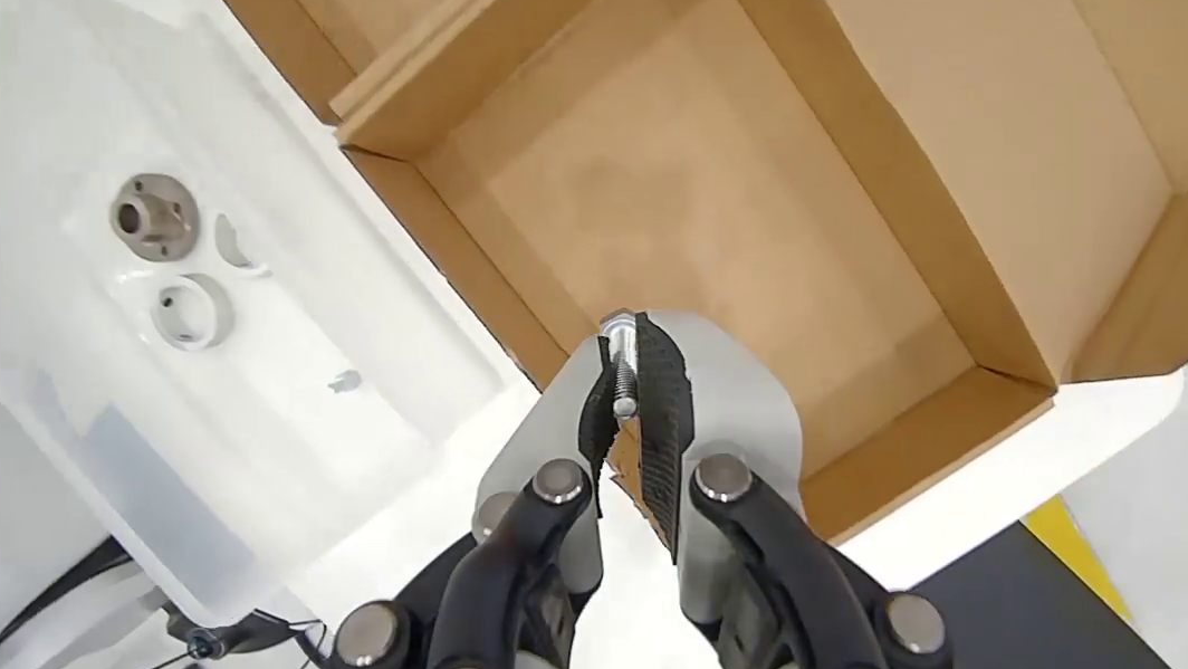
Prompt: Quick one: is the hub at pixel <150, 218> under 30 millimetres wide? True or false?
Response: false

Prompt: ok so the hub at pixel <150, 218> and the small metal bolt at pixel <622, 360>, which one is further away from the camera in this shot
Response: the hub

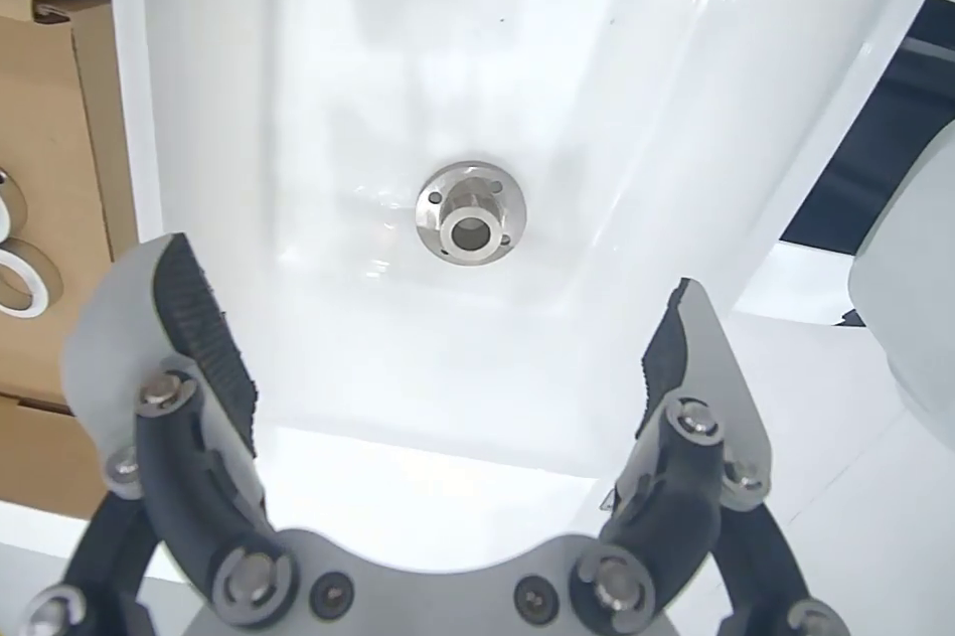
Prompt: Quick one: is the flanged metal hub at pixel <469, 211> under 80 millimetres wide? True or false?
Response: true

